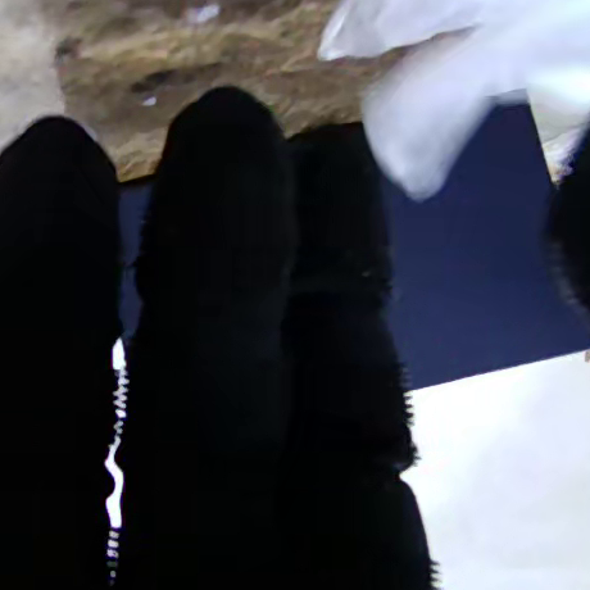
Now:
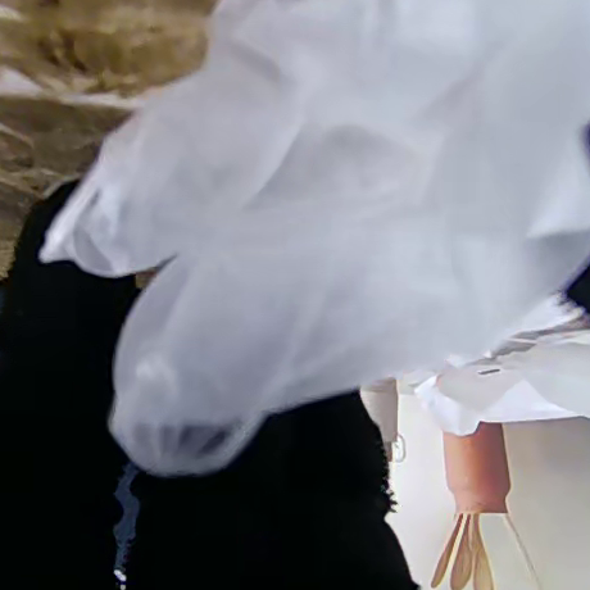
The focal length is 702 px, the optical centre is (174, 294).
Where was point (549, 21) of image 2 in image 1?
out of view
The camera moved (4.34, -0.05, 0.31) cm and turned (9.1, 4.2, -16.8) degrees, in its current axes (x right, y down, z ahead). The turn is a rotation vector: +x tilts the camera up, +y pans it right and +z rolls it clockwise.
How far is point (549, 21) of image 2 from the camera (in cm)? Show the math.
Match in image 1: out of view, so can't triangulate
Estimated depth: about 6.4 cm
